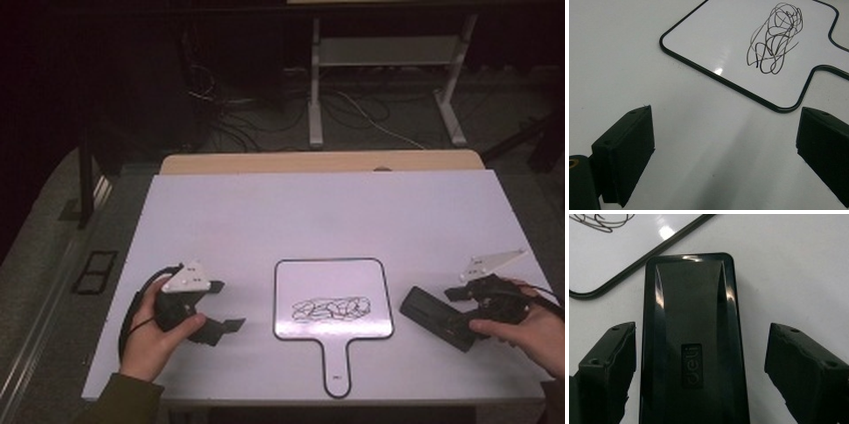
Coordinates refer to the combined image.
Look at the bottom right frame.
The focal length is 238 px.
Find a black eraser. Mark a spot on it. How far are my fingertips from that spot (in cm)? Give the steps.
Where the fingertips would meet: at (696, 334), depth ≈ 11.2 cm
Black eraser: at (694, 353), depth ≈ 9.3 cm
Ahead = object depth - fingertip depth = 9.3 - 11.2 = -1.9 cm
Right of the fingertips ≈ -0.2 cm
Down from the fingertips ≈ 0.7 cm
Distance = sqrt(ahead^2 + right^2 + down^2) = sqrt((-1.9)^2 + (-0.2)^2 + 0.7^2) = 2.0 cm
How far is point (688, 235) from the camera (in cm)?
16.8
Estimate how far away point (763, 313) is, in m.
0.14
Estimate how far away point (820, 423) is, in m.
0.07
